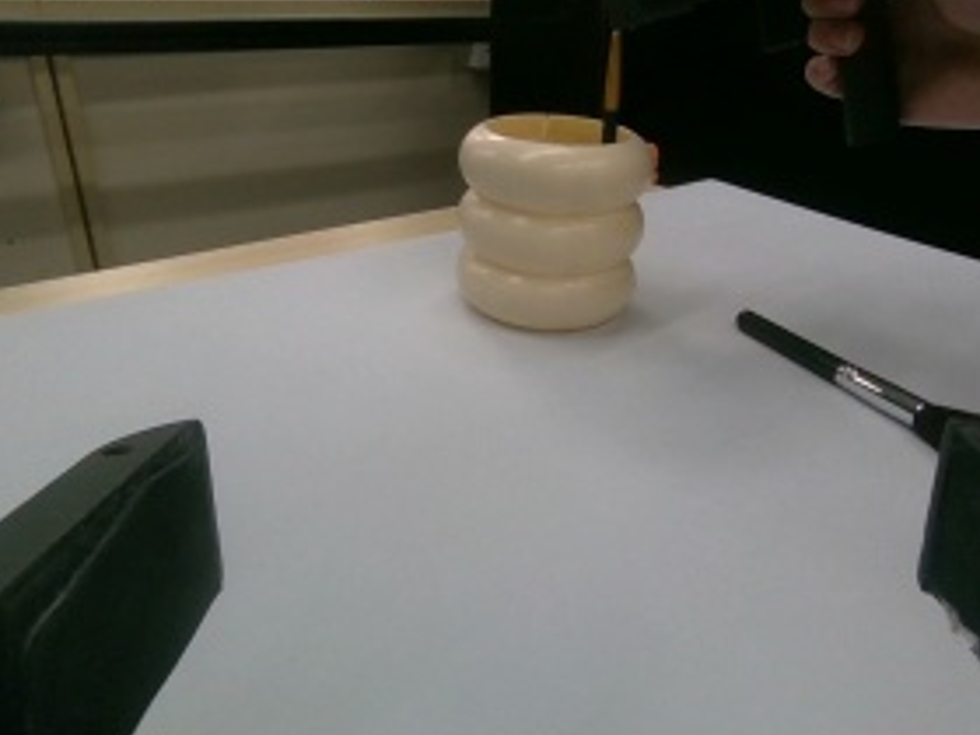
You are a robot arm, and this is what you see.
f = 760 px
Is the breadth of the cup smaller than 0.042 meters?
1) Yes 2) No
2
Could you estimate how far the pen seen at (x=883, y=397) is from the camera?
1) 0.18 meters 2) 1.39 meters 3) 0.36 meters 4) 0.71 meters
3
